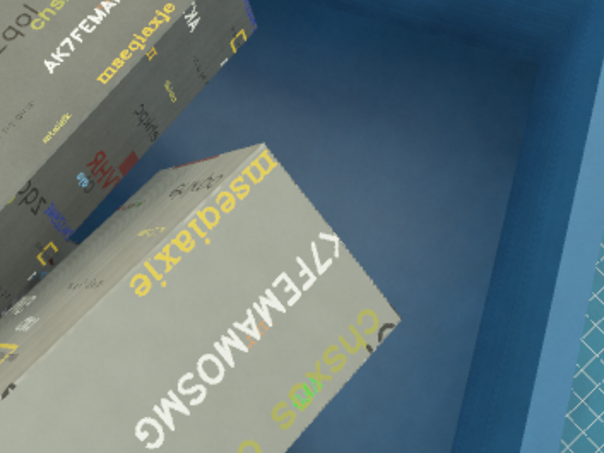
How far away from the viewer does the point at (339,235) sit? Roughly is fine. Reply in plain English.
19 inches, roughly.
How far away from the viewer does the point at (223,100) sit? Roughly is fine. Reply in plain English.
19 inches, roughly.
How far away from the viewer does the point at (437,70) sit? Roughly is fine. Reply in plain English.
20 inches, roughly.
